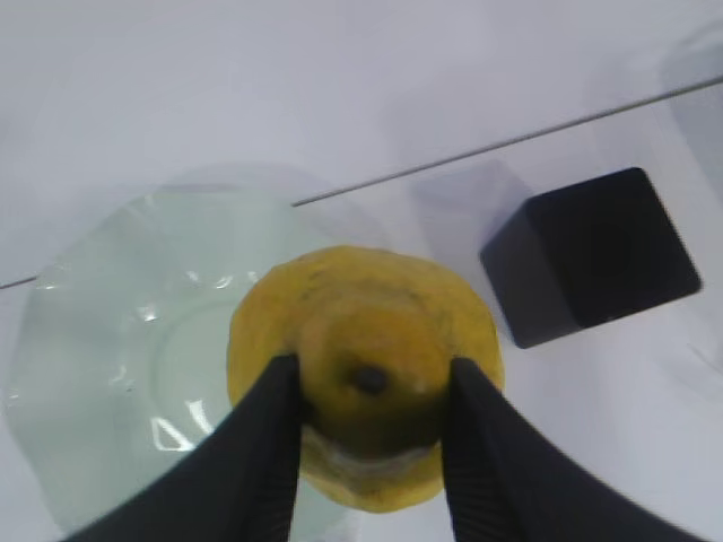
So which is further, the black pen holder located at <593, 254> or the pear located at <362, 350>? Answer in a sentence. It's the black pen holder.
Give me the range from the camera to the plate located at <92, 350>. Give it in millimetres. Tell me briefly. Estimated at 347 millimeters.
Taking 220 millimeters as the threshold, is point <407, 457> beyond it from the camera? Return a boolean. false
